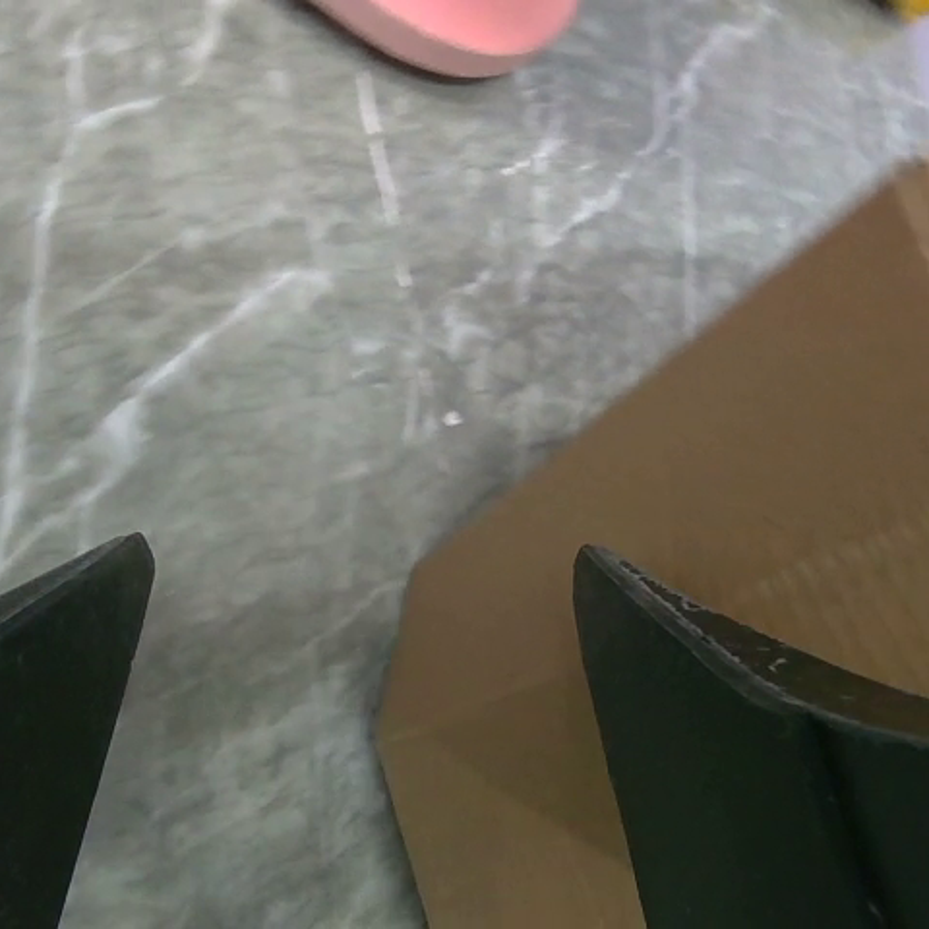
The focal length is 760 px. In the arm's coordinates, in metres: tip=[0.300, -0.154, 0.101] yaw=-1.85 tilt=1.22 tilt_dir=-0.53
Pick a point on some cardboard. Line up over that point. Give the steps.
Cardboard: at (806, 473)
Spot straight below the gripper: (199, 595)
Offset right in the picture ≈ 0.048 m
Offset up in the picture ≈ 0.011 m
Picture right, in the arm's axes = (cos(yaw), sin(yaw)) = (cos(-1.85), sin(-1.85)) = (-0.276, -0.961)
Picture up, in the arm's axes = (-sin(yaw), cos(yaw)) = (0.961, -0.276)
Move = offset right × picture right + offset up × picture up = 0.048 × (-0.276, -0.961) + 0.011 × (0.961, -0.276) = (-0.003, -0.049) m
Goal = tip + move = (0.300, -0.154) + (-0.003, -0.049) = (0.297, -0.203) m
Length of the move = √((-0.003)² + (-0.049)²) = 0.049 m
Lined up to begin with (within 0.02 m)? 0.049 ≥ 0.02, so no
